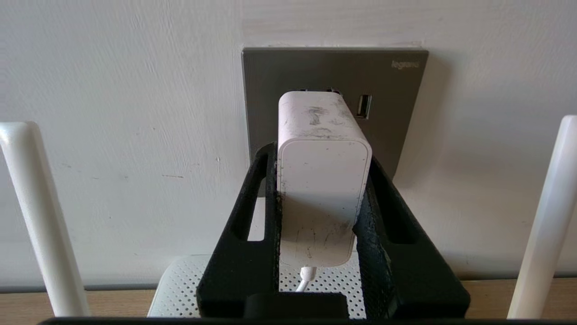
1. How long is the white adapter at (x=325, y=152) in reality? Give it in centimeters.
About 6.9 cm.
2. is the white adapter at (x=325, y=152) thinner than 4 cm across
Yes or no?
Yes
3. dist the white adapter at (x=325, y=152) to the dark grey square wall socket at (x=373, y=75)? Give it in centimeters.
About 7.3 cm apart.
